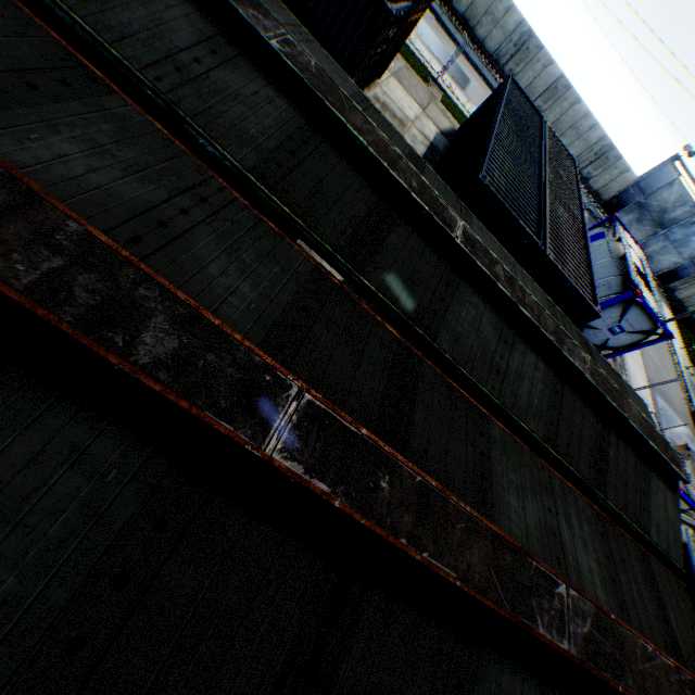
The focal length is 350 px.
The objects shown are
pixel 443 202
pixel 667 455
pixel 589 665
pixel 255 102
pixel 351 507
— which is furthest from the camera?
pixel 667 455

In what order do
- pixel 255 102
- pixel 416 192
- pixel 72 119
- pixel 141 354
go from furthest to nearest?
pixel 416 192
pixel 255 102
pixel 72 119
pixel 141 354

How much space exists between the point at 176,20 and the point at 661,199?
133 feet

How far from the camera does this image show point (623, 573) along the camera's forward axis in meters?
4.14

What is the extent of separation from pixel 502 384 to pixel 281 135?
12.3 ft

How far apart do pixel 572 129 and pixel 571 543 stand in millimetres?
36459

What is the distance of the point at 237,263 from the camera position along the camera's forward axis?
8.68 ft

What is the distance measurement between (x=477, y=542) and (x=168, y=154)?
151 inches

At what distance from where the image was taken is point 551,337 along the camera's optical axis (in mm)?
4918

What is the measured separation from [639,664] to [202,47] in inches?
280

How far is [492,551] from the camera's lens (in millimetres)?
2688

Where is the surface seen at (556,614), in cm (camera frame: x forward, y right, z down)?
(283, 170, 217)

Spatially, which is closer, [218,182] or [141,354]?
[141,354]

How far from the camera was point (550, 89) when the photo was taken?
27.9 metres

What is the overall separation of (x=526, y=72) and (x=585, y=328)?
24515 mm

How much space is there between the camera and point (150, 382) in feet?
5.76

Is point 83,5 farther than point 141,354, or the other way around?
point 83,5

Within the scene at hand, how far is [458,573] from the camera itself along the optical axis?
2420 mm

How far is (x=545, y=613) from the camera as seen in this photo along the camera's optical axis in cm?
277

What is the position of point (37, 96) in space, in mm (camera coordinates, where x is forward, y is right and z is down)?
(2256, -2013, -1632)

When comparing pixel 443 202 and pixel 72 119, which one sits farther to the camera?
pixel 443 202

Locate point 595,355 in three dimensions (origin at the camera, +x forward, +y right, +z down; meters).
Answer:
(6.59, 4.70, 0.15)

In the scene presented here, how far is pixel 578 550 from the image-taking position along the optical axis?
12.3 feet
